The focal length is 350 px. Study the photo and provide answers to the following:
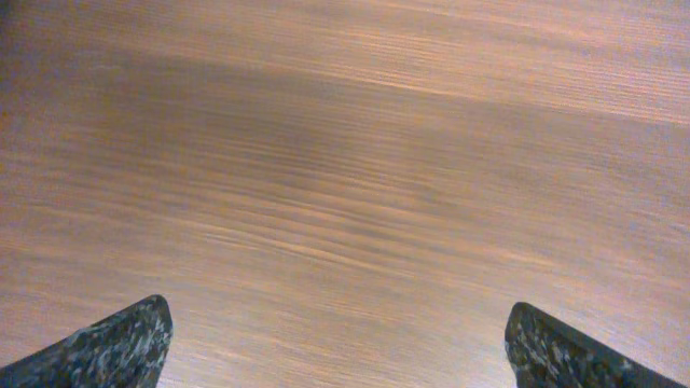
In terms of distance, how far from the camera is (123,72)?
0.219 metres

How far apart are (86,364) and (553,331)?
95 mm

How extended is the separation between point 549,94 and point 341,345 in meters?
0.185

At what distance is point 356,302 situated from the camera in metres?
0.188

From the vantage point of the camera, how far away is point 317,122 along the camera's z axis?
0.678ft

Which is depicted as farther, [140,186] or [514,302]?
[140,186]

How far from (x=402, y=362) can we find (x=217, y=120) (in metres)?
0.173

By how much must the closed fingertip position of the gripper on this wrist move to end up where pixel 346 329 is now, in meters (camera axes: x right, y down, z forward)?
(0.001, 0.038, 0.091)

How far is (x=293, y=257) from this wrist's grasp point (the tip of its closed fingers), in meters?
0.103

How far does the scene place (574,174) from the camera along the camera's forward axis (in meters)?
0.194

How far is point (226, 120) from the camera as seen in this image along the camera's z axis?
21.0 centimetres

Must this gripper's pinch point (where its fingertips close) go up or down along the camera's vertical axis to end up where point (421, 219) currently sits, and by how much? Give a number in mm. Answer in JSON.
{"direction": "up", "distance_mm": 20}

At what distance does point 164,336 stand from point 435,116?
6.75 inches

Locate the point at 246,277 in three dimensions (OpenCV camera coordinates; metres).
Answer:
(-0.055, 0.046, 0.193)

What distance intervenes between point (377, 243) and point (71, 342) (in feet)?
0.475

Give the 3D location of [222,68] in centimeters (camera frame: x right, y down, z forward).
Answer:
(-7.7, -7.8, 21.6)

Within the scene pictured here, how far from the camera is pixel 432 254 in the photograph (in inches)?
7.49

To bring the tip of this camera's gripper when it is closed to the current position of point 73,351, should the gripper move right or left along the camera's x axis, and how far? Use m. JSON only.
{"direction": "left", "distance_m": 0.048}

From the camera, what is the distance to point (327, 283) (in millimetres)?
190

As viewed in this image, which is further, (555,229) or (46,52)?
(46,52)

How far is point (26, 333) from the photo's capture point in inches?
7.63

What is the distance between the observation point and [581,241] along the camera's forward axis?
7.37 inches

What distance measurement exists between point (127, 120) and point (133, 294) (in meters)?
0.105

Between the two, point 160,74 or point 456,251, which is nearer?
point 456,251

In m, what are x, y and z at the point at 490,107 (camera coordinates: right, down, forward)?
(0.084, -0.051, 0.203)
